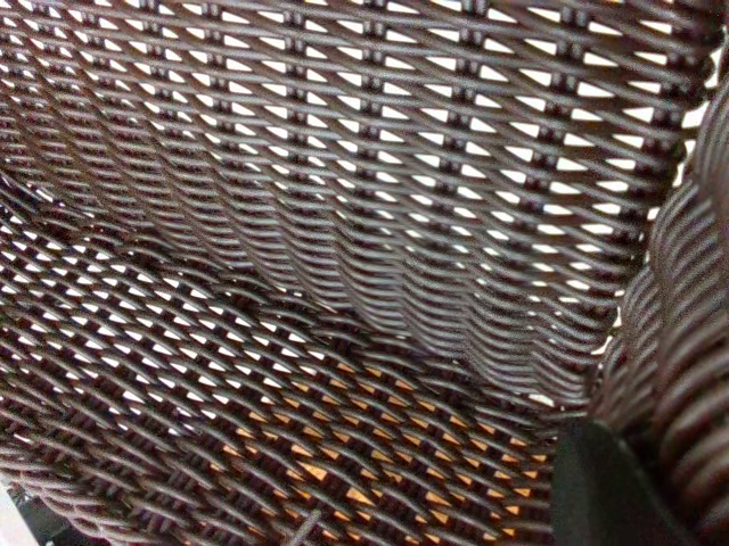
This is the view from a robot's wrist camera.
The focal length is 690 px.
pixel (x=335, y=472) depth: 7.8 inches
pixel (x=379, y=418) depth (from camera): 8.3 inches
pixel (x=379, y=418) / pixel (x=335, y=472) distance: 0.9 inches
